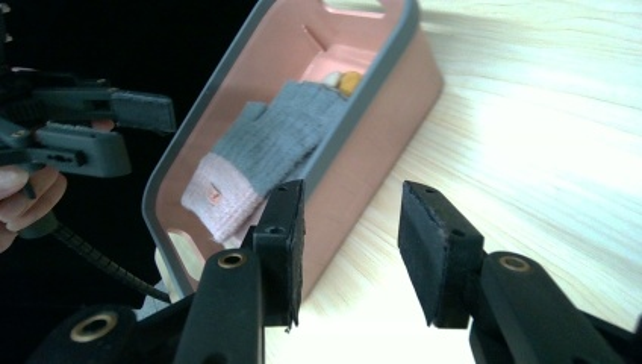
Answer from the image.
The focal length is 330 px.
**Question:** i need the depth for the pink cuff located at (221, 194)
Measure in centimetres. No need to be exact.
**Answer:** 26 centimetres from the camera.

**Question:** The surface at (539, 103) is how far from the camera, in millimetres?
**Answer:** The surface at (539, 103) sits about 221 millimetres away.

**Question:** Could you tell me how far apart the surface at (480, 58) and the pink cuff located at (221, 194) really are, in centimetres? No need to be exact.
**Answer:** roughly 23 centimetres

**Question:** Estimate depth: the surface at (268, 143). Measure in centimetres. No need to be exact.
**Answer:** It's roughly 27 centimetres from the lens.

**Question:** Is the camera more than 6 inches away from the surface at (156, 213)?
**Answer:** Yep

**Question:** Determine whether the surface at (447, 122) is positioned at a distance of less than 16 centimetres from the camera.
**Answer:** Nope

